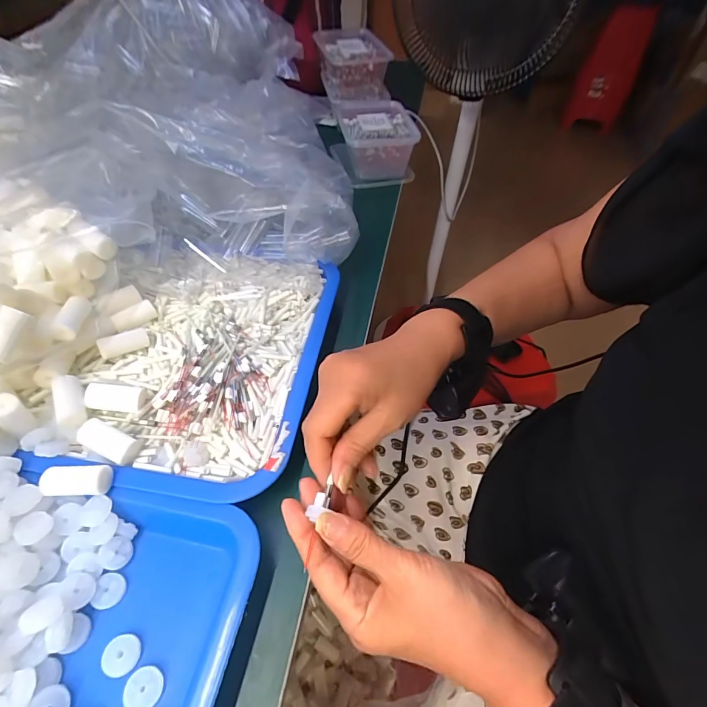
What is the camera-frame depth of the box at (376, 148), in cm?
64.2
